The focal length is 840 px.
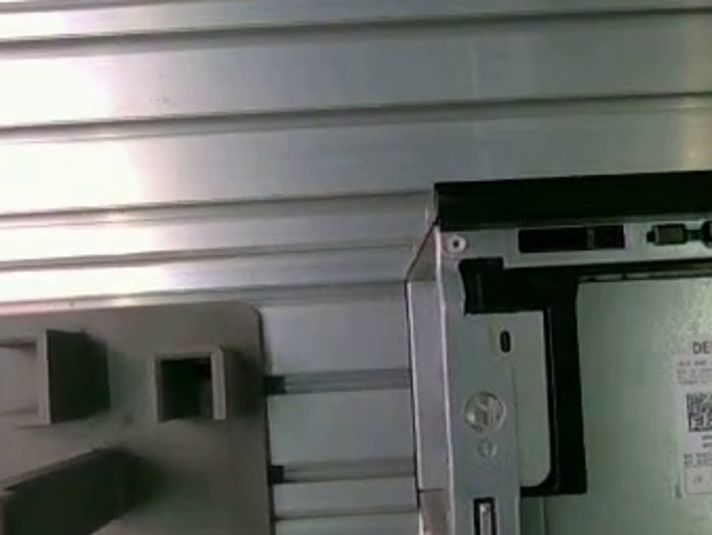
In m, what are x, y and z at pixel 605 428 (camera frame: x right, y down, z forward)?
(0.065, 0.042, 0.213)

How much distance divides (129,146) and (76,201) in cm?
3.5

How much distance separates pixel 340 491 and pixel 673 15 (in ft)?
0.875

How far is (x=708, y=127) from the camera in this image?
1.261 ft

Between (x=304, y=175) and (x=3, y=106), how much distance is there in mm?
142

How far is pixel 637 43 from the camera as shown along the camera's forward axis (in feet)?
1.276

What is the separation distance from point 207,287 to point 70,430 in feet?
0.287

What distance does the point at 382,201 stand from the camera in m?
0.383

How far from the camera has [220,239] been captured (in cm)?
38.3

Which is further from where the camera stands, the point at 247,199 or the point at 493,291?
the point at 247,199

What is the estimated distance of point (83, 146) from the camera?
1.274ft

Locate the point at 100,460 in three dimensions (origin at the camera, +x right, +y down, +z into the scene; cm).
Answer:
(-10.5, 7.9, 34.0)

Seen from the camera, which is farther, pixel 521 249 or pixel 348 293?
pixel 348 293

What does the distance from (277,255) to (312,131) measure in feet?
0.194

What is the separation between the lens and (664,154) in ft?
1.257

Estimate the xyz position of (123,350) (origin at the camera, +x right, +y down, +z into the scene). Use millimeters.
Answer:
(-103, 37, 372)

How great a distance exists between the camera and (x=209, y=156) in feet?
1.268

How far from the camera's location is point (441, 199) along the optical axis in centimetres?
20.6

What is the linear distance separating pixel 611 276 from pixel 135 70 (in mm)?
259

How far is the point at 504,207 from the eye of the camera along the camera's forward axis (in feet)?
0.682

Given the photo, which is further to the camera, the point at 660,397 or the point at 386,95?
the point at 386,95
